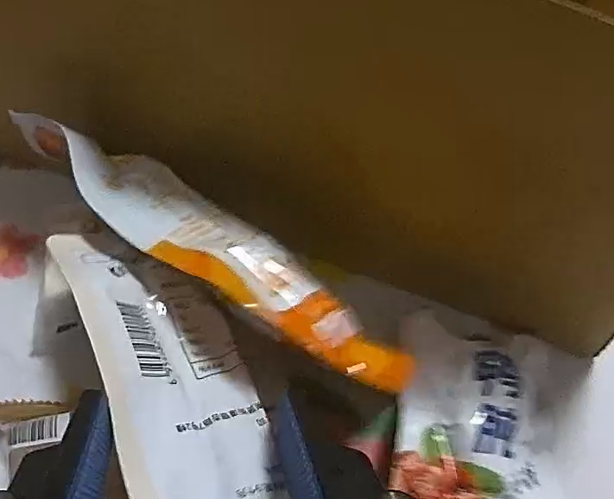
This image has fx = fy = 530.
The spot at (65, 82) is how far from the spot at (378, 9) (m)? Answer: ~0.129 metres
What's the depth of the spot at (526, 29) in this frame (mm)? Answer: ~113 millimetres
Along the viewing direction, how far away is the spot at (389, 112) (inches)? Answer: ~5.8 inches
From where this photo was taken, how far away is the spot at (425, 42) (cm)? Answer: ~12.7 centimetres
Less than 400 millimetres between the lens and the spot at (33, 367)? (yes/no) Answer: Yes
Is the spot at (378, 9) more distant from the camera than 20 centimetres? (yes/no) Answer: No
